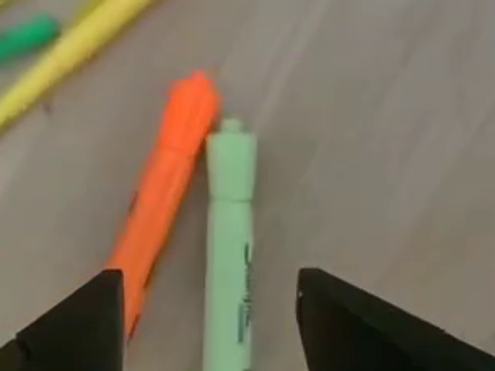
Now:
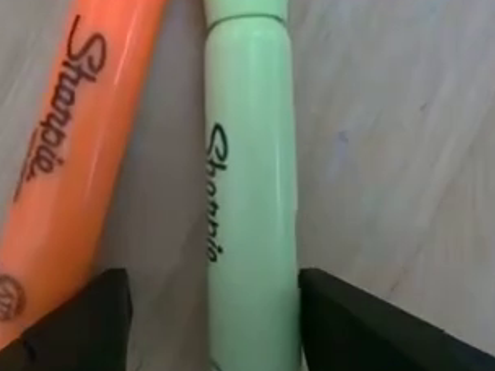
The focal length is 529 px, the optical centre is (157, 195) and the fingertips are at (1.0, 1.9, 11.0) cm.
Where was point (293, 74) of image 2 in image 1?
[254, 233]
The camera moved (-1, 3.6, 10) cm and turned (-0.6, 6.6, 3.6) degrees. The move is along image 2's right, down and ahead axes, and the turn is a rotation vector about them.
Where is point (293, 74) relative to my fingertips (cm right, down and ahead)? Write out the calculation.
In image 1: (254, 233)
Lens distortion: small
Without the rotation = (254, 233) rotated by (0.6, -6.6, -3.6) degrees = (194, 223)
Disparity in y = 223 - 74 = 149 px
Pixels from centre = 223 - 195 = 28 px
Depth = (focal length · move down - pixels from centre · move ahead) / disparity = (529 · 3.6 - 28 · 10) / 149 = (1904.4 - 280) / 149 = 1624.4 / 149 = 10.9 cm
Right of the camera = (x - centre x) · depth / focal length = (293 - 157) · 10.9 / 529 = 2.8 cm
Down from the camera = (y - centre y) · depth / focal length = (74 - 195) · 10.9 / 529 = -2.5 cm
Offset = (right, down, depth) - fingertips = (2.8, -2.5, 10.9) - (1.0, 1.9, 11.0) = (1.8, -4.4, -0.1) cm
If I closed now, would that point be between the fingertips? no
